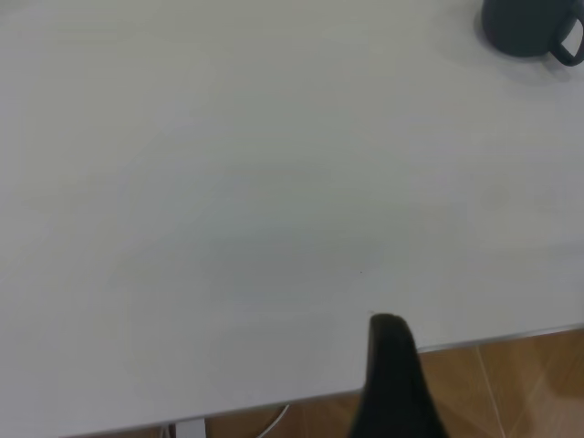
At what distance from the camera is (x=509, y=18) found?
1.680 ft

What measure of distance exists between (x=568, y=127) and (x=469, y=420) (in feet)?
2.679

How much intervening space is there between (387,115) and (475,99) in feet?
0.280

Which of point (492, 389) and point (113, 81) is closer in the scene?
point (113, 81)

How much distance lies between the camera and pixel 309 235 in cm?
47.3

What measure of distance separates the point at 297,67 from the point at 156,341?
29.4 cm

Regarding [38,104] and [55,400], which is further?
[38,104]

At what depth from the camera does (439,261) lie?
46.1 centimetres

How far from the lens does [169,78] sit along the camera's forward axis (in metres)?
0.550

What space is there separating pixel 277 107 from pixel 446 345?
0.868 feet

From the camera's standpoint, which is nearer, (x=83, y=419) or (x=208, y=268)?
(x=83, y=419)

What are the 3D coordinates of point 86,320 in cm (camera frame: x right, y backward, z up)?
(-16.8, -44.5, -7.5)

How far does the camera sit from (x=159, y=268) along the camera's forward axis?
0.463 metres

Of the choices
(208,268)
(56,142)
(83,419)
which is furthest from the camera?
(56,142)

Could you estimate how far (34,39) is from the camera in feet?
1.892

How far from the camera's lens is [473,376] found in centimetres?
117.0

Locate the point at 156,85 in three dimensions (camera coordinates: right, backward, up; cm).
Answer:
(-13.8, -54.7, 13.7)

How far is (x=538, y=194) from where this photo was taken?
1.594 feet

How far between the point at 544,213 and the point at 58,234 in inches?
16.22

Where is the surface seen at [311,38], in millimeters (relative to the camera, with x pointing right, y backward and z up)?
(14, -569, 190)

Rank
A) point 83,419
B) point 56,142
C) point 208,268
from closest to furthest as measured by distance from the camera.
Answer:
point 83,419 < point 208,268 < point 56,142

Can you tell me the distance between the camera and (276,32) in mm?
574

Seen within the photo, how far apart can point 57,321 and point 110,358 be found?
5.4 centimetres
